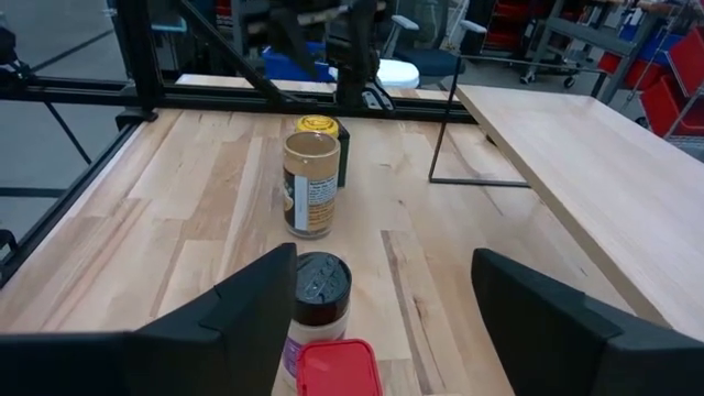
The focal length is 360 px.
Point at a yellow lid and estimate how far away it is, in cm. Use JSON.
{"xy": [321, 124], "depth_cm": 40.5}
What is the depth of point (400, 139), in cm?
64.5
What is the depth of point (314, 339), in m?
0.227
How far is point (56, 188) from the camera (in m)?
1.696
